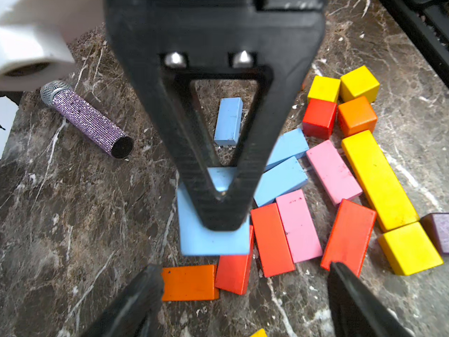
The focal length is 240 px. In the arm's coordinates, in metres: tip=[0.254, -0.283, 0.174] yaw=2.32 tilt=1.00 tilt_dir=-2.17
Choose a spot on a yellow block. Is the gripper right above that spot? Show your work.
Yellow block: at (377, 177)
Going straight down, the gripper lands at: (296, 273)
Error right in the image: about 0.087 m
Error up in the image: about 0.076 m
Image right, in the arm's axes = (cos(yaw), sin(yaw)) = (cos(2.32), sin(2.32)) = (-0.681, 0.732)
Image up, in the arm's axes = (-sin(yaw), cos(yaw)) = (-0.732, -0.681)
Move = error right * image right + error up * image up = 0.087 * (-0.681, 0.732) + 0.076 * (-0.732, -0.681) = (-0.115, 0.012) m
New position = tip + move = (0.254, -0.283) + (-0.115, 0.012) = (0.139, -0.271) m
Distance to move = sqrt((-0.115)^2 + 0.012^2) = 0.116 m
Lined up (within 0.02 m)? 0.116 >= 0.02, so no
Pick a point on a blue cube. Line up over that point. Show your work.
Blue cube: at (226, 136)
Going straight down, the gripper lands at: (296, 273)
Error right in the image: about -0.068 m
Error up in the image: about 0.144 m
Image right, in the arm's axes = (cos(yaw), sin(yaw)) = (cos(2.32), sin(2.32)) = (-0.681, 0.732)
Image up, in the arm's axes = (-sin(yaw), cos(yaw)) = (-0.732, -0.681)
Move = error right * image right + error up * image up = -0.068 * (-0.681, 0.732) + 0.144 * (-0.732, -0.681) = (-0.059, -0.148) m
New position = tip + move = (0.254, -0.283) + (-0.059, -0.148) = (0.195, -0.431) m
Distance to move = sqrt((-0.059)^2 + (-0.148)^2) = 0.159 m
Lined up before the move (within 0.02 m)? 0.159 >= 0.02, so no
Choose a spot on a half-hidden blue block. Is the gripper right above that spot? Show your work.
Half-hidden blue block: at (202, 242)
Going straight down, the gripper lands at: (296, 273)
Error right in the image: about -0.016 m
Error up in the image: about 0.011 m
Image right, in the arm's axes = (cos(yaw), sin(yaw)) = (cos(2.32), sin(2.32)) = (-0.681, 0.732)
Image up, in the arm's axes = (-sin(yaw), cos(yaw)) = (-0.732, -0.681)
Move = error right * image right + error up * image up = -0.016 * (-0.681, 0.732) + 0.011 * (-0.732, -0.681) = (0.003, -0.019) m
New position = tip + move = (0.254, -0.283) + (0.003, -0.019) = (0.257, -0.302) m
Distance to move = sqrt(0.003^2 + (-0.019)^2) = 0.019 m
Lined up (within 0.02 m)? 0.019 < 0.02, so yes
